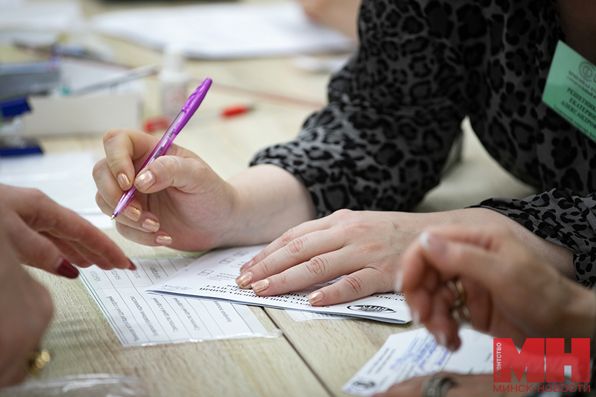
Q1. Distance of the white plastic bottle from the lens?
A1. 98.3 cm

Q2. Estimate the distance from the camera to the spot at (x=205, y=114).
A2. 103.5 cm

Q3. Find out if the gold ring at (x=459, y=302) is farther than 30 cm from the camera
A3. Yes

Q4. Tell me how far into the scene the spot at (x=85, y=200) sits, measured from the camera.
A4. 78.9 cm

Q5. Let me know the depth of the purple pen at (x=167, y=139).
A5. 66.0 cm

